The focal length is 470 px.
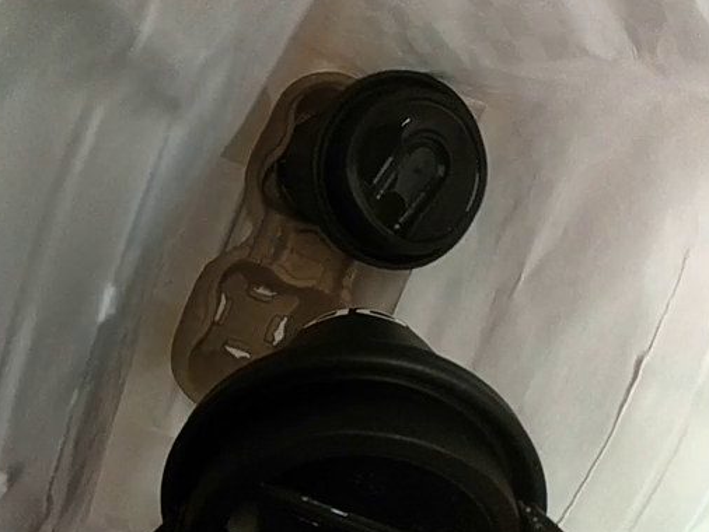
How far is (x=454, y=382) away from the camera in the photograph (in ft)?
0.280

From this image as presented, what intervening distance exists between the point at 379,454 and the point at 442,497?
1.6cm

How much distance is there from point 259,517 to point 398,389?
0.035 meters

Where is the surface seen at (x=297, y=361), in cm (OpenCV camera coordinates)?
(-1.0, 1.7, 8.4)

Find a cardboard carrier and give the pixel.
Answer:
(237, 322)

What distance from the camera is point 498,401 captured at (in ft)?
0.290

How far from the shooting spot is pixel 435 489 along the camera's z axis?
75 millimetres

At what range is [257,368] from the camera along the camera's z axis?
8.5 centimetres

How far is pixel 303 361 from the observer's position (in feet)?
0.275

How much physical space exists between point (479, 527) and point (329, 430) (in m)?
0.033

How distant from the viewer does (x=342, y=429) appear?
0.072m

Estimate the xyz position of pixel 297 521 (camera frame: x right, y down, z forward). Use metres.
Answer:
(-0.010, 0.045, 0.075)

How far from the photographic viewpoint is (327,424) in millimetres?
73

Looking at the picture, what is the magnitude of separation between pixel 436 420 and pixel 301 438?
0.024 meters

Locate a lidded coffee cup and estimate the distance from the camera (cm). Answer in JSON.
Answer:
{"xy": [356, 420], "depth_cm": 7.4}

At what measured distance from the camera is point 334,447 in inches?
2.80
